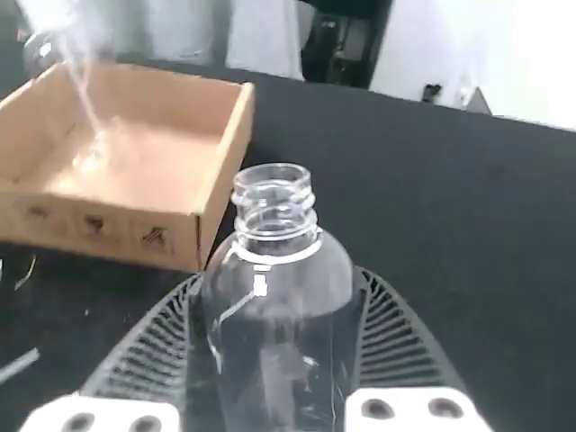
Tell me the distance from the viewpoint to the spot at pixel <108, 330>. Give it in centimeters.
Close to 20.9 centimeters.
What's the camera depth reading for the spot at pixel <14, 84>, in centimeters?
Roughly 35.8 centimeters.
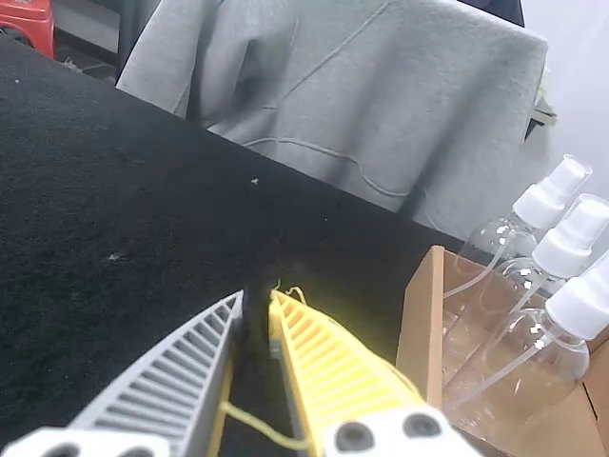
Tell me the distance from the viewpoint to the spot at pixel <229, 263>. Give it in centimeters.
Close to 30.7 centimeters.
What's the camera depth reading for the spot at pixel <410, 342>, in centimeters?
Roughly 25.9 centimeters.
